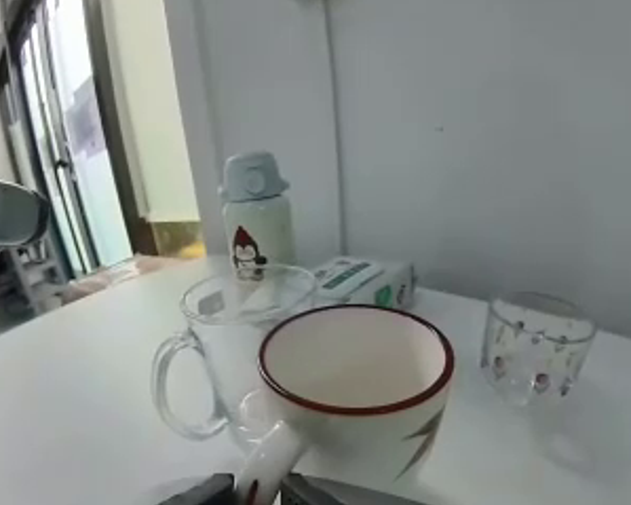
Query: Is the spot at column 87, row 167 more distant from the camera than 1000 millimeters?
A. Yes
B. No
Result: A
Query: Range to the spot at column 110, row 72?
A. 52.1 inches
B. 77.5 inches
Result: A
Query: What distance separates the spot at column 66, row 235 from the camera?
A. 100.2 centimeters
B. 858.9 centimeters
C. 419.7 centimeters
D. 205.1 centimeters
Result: D
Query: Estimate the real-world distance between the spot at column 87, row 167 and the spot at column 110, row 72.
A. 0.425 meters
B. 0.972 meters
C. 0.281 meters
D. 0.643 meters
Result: D
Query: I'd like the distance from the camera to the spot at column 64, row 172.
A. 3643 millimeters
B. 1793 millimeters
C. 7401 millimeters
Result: B
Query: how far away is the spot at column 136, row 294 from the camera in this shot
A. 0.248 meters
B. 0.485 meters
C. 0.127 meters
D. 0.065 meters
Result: B
